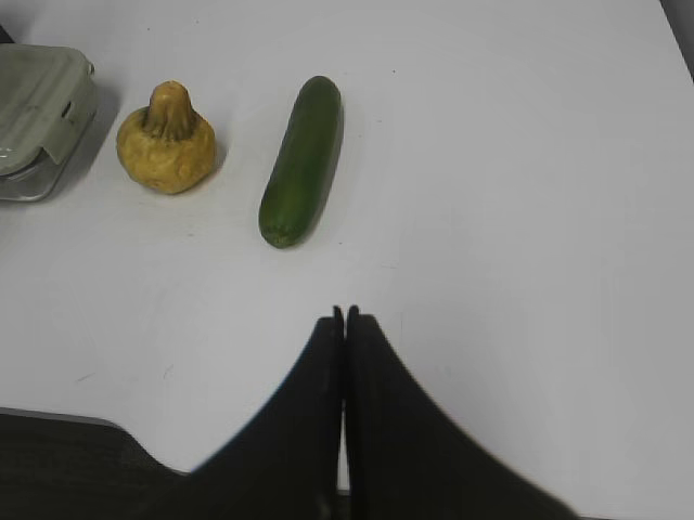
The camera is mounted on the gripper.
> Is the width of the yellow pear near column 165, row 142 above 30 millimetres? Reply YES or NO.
YES
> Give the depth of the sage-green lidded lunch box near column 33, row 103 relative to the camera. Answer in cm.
40.2 centimetres
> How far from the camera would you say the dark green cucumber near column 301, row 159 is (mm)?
398 millimetres
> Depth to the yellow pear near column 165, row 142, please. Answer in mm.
389 millimetres
